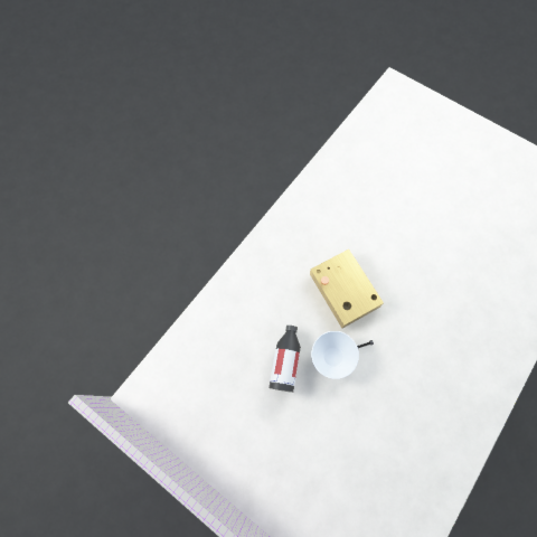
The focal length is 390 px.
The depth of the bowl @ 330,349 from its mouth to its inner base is 5 cm.
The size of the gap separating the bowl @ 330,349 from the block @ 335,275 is 2 cm.
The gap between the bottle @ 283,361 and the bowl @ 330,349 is 3 cm.
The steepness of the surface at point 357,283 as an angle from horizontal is 0°.
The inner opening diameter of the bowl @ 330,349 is 11 cm.
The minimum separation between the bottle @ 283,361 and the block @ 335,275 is 10 cm.
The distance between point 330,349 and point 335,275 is 19 cm.
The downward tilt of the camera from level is 70°.
